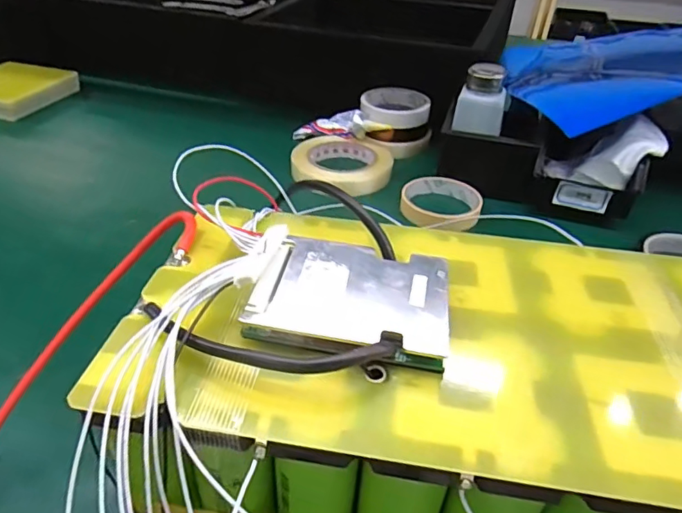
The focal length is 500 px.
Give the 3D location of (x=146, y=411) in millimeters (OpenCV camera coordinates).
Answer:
(-67, 54, 172)

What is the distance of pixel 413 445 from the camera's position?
0.554 feet

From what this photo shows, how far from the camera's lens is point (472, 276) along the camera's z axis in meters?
0.24

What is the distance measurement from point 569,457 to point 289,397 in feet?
0.31

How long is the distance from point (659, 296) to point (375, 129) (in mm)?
448

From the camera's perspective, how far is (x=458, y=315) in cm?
21.7

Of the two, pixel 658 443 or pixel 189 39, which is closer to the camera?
pixel 658 443

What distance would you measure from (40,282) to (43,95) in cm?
42.8

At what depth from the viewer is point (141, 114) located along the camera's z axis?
0.84m

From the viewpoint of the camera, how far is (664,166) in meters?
0.71

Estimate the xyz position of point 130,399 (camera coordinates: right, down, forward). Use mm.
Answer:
(-73, 49, 172)

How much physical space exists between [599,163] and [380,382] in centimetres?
46.6

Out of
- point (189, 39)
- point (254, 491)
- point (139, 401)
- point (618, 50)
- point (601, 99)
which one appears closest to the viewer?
point (139, 401)

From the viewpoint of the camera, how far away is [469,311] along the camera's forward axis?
0.723ft

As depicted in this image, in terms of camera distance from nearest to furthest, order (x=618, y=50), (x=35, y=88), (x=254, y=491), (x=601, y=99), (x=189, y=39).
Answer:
(x=254, y=491), (x=601, y=99), (x=618, y=50), (x=35, y=88), (x=189, y=39)

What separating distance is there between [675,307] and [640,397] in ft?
0.20

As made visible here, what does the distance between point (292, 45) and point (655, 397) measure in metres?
0.73

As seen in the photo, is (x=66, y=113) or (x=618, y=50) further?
(x=66, y=113)

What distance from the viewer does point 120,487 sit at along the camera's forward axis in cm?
16.5

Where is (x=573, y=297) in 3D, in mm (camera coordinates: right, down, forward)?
(105, 19, 231)

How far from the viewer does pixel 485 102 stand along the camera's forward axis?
54.6cm

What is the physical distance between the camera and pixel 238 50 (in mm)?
817

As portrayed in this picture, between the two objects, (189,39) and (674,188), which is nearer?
(674,188)
